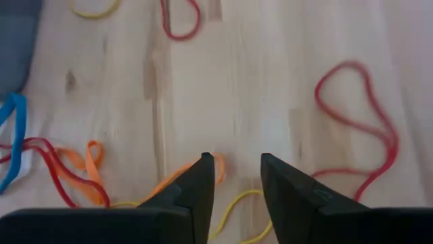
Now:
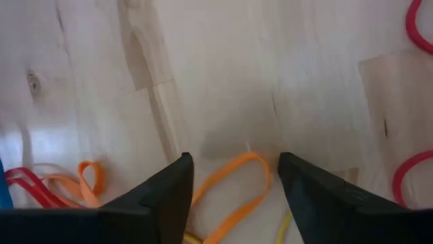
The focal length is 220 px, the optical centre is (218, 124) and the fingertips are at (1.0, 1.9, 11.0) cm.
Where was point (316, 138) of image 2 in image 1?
[257, 150]
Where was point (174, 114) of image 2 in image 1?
[167, 121]
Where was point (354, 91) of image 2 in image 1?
[283, 127]
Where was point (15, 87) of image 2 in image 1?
[55, 81]
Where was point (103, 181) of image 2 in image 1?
[102, 158]
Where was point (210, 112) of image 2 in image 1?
[191, 124]
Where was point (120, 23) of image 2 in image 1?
[145, 55]
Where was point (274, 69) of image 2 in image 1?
[237, 105]
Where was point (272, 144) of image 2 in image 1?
[228, 149]
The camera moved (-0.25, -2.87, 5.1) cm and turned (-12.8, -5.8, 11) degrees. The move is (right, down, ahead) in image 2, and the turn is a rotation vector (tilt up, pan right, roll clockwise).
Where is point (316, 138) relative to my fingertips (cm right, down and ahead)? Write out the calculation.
Same point in image 1: (257, 150)
Lens distortion: small
Without the rotation = (257, 150) rotated by (12.8, 5.8, -11) degrees = (280, 91)
Shift in y = 91 - 138 = -47 px
Pixels from centre = 91 - 124 = -33 px
Depth = (focal length * move down - pixels from centre * move ahead) / shift = (220 * (-2.87) - (-33) * 5.1) / (-47) = (-631.4 - (-168.3)) / (-47) = -463.1 / (-47) = 9.9 cm
Right of the camera = (x - centre x) * depth / focal length = (316 - 218) * 9.9 / 220 = 4.4 cm
Down from the camera = (y - centre y) * depth / focal length = (138 - 124) * 9.9 / 220 = 0.6 cm
From the fingertips = (right, down, depth) - fingertips = (4.4, 0.6, 9.9) - (1.0, 1.9, 11.0) = (3.4, -1.3, -1.1) cm
Is that point where the fingertips would close? maybe
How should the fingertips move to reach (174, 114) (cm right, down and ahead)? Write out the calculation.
Same point in image 1: (167, 121)
Lens distortion: small
Without the rotation = (167, 121) rotated by (12.8, 5.8, -11) degrees = (185, 80)
Shift in y = 80 - 114 = -34 px
Pixels from centre = 80 - 124 = -44 px
Depth = (focal length * move down - pixels from centre * move ahead) / shift = (220 * (-2.87) - (-44) * 5.1) / (-34) = (-631.4 - (-224.4)) / (-34) = -407 / (-34) = 12.0 cm
Right of the camera = (x - centre x) * depth / focal length = (174 - 218) * 12.0 / 220 = -2.4 cm
Down from the camera = (y - centre y) * depth / focal length = (114 - 124) * 12.0 / 220 = -0.5 cm
From the fingertips = (right, down, depth) - fingertips = (-2.4, -0.5, 12.0) - (1.0, 1.9, 11.0) = (-3.4, -2.4, 1.0) cm
Is that point where the fingertips would close? no
